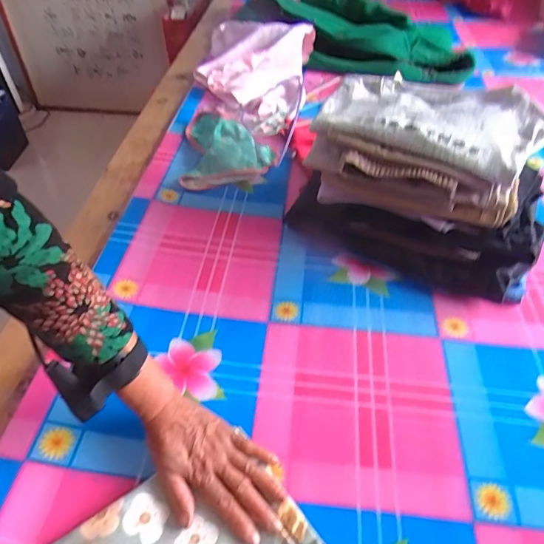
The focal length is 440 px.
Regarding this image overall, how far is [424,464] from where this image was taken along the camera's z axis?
519mm

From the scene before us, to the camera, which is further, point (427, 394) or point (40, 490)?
point (427, 394)

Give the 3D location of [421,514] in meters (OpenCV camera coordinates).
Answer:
(0.163, 0.264, 0.483)

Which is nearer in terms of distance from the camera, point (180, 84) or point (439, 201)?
point (439, 201)

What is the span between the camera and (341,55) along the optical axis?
52.82 inches

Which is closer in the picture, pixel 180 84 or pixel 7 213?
pixel 7 213

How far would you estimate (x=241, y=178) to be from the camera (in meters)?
0.893

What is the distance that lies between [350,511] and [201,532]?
16.1 cm

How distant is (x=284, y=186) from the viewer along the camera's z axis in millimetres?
897

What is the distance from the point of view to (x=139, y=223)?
30.31 inches

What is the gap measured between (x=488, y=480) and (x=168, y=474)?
35.5cm

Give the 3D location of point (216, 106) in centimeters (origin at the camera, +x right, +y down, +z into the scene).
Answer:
(-14.2, -42.0, 112.9)

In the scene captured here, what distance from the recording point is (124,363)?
461 millimetres

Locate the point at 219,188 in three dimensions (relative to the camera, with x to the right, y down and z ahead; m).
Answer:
(-0.104, -0.164, 0.871)

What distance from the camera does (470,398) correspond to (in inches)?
22.52

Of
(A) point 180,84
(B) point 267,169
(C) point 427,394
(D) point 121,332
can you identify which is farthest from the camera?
(A) point 180,84

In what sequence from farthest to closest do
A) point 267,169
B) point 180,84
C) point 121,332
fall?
point 180,84, point 267,169, point 121,332

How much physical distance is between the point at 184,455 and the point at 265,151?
26.75 inches

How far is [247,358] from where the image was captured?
24.01 inches

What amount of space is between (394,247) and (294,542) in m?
0.436

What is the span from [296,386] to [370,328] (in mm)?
149

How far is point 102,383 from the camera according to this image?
43.9cm

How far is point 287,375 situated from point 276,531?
7.43 inches
